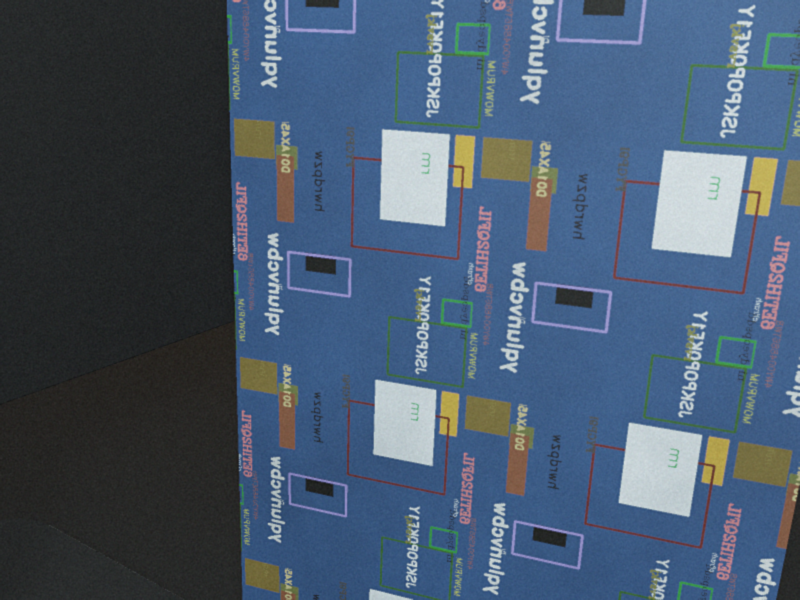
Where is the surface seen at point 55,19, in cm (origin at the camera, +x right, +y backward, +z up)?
(-12.4, -30.3, 10.1)

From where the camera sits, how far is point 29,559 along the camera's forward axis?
393 mm

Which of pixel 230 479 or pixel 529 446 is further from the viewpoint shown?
pixel 230 479

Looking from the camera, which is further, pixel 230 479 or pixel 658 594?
pixel 230 479

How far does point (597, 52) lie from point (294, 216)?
106mm

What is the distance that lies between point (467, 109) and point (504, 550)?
0.145 metres

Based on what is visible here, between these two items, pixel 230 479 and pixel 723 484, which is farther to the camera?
pixel 230 479

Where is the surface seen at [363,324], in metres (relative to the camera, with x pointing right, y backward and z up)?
(-0.012, -0.276, -0.008)

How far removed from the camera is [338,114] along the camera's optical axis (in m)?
0.259

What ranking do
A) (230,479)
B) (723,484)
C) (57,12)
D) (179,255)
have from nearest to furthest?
(723,484), (57,12), (179,255), (230,479)

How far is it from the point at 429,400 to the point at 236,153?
0.335 ft

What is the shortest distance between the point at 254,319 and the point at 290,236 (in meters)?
0.034

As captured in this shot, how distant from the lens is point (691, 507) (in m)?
0.257

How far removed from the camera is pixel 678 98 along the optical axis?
22.6 cm

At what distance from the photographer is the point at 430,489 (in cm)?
28.5

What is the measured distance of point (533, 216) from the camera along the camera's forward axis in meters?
0.248

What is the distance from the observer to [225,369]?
0.642m

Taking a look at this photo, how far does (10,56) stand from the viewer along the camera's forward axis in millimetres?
292

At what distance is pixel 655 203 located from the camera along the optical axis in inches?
9.27

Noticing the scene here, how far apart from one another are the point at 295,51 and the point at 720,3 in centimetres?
12.1

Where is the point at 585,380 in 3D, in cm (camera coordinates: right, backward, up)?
(5.6, -25.7, -2.5)

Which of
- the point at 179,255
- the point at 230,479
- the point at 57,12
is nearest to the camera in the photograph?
the point at 57,12

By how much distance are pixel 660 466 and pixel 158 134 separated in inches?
9.31
